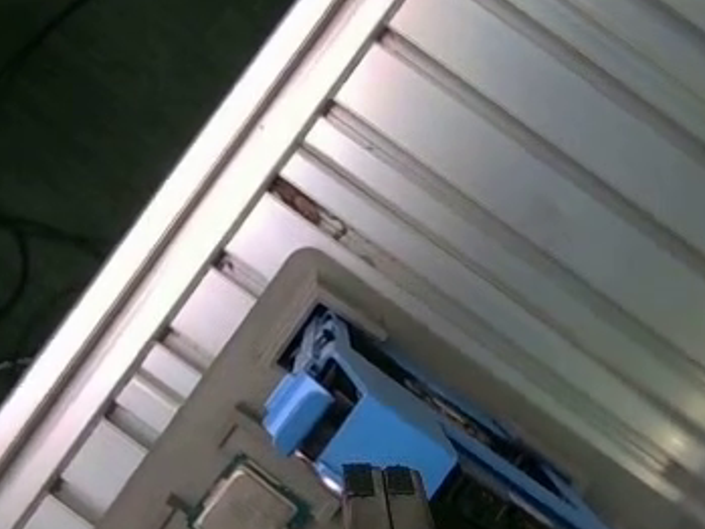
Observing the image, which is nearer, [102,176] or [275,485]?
[275,485]

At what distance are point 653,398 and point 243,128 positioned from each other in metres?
0.211

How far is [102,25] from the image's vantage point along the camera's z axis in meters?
1.145

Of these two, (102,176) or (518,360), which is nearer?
(518,360)

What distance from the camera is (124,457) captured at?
34.6 centimetres

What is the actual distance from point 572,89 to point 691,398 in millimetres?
143

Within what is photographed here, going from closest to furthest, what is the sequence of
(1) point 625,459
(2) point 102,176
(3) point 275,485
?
(3) point 275,485, (1) point 625,459, (2) point 102,176

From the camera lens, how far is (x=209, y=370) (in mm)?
340

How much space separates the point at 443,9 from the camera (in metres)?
0.340

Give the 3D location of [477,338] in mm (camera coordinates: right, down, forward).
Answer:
(53, 31, 349)

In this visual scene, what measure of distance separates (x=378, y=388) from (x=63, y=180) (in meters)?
1.060

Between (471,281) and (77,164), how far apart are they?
0.943m

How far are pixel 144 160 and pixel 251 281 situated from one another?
0.868m

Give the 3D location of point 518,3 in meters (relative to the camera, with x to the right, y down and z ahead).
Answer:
(0.072, -0.114, 0.341)

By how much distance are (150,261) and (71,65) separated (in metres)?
0.917

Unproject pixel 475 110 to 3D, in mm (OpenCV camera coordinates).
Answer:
(53, -67, 344)

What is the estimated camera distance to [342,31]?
34.0cm

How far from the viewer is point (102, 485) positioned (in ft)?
1.138

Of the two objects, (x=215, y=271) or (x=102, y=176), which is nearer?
(x=215, y=271)

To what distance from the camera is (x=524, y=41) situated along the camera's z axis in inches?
13.44

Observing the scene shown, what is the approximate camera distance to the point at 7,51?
1.144 metres

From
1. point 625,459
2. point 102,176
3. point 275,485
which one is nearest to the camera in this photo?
point 275,485

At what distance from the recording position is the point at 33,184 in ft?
3.802
